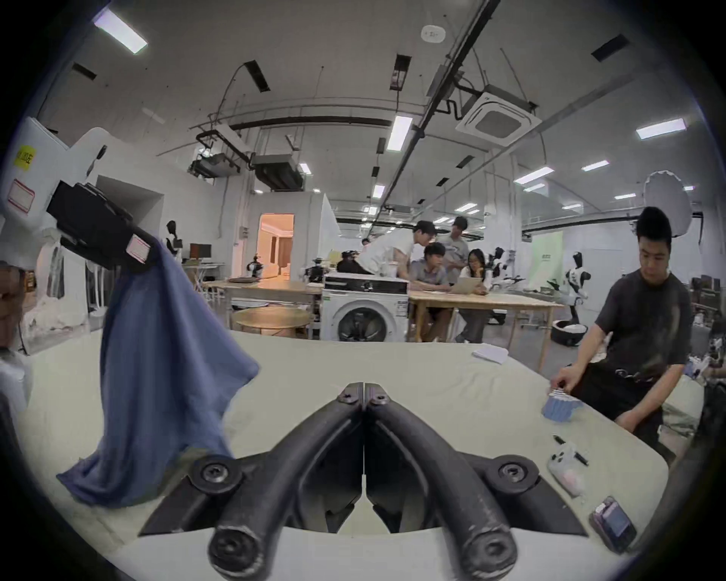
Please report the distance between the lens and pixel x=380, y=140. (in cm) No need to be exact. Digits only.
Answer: 583
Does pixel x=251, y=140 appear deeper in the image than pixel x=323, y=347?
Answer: yes
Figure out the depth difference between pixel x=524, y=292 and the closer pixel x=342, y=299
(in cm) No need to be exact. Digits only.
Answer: 229
